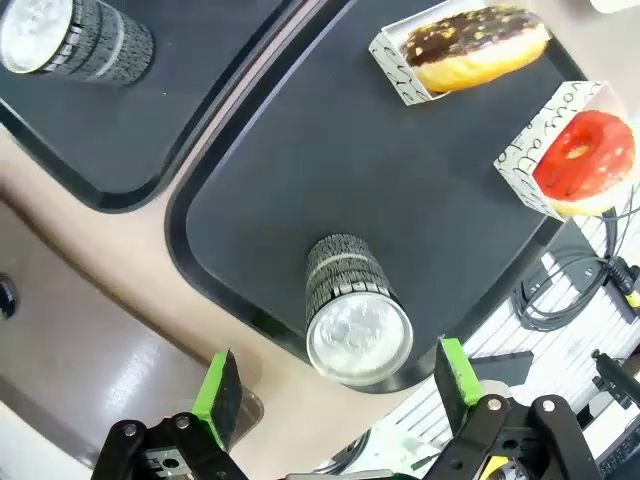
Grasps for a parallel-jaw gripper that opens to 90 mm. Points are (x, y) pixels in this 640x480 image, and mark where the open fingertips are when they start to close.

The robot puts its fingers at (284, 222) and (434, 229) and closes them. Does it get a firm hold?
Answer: No

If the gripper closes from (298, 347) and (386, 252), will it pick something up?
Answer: Yes

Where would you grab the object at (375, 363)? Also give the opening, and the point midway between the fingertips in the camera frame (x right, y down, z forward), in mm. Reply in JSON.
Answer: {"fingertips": [[289, 329], [416, 296]], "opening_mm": 73, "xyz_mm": [18, 38, 196]}

